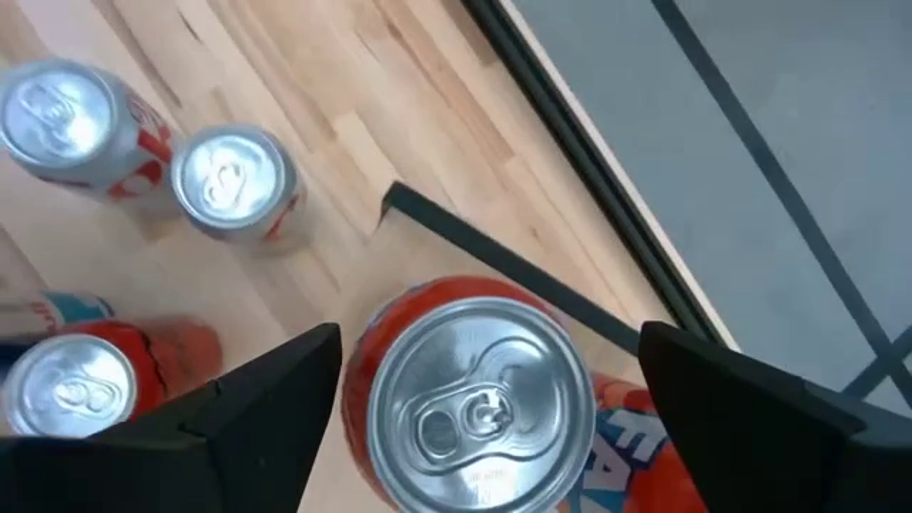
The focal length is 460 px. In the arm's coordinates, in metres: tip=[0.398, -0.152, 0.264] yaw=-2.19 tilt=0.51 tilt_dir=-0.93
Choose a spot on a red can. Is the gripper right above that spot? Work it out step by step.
Red can: pixel (100, 372)
Spot straight below the gripper: (496, 337)
Gap right in the picture: about -0.156 m
Gap up in the picture: about -0.022 m
Picture right, in the arm's axes = (cos(yaw), sin(yaw)) = (cos(-2.19), sin(-2.19)) = (-0.580, -0.814)
Picture up, in the arm's axes = (-sin(yaw), cos(yaw)) = (0.814, -0.580)
Move = gap right * picture right + gap up * picture up = -0.156 * (-0.580, -0.814) + (-0.022) * (0.814, -0.580) = (0.073, 0.140) m
Goal = tip + move = (0.398, -0.152) + (0.073, 0.140) = (0.471, -0.012) m
Distance to move = sqrt(0.073^2 + 0.140^2) = 0.158 m
Lined up (within 0.02 m)? 0.158 >= 0.02, so no
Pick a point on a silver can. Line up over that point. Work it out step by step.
Silver can: pixel (238, 187)
Spot straight below the gripper: (496, 337)
Gap right in the picture: about -0.099 m
Gap up in the picture: about 0.071 m
Picture right, in the arm's axes = (cos(yaw), sin(yaw)) = (cos(-2.19), sin(-2.19)) = (-0.580, -0.814)
Picture up, in the arm's axes = (-sin(yaw), cos(yaw)) = (0.814, -0.580)
Move = gap right * picture right + gap up * picture up = -0.099 * (-0.580, -0.814) + 0.071 * (0.814, -0.580) = (0.115, 0.039) m
Goal = tip + move = (0.398, -0.152) + (0.115, 0.039) = (0.513, -0.113) m
Distance to move = sqrt(0.115^2 + 0.039^2) = 0.121 m
Lined up before moving (within 0.02 m)? 0.121 >= 0.02, so no
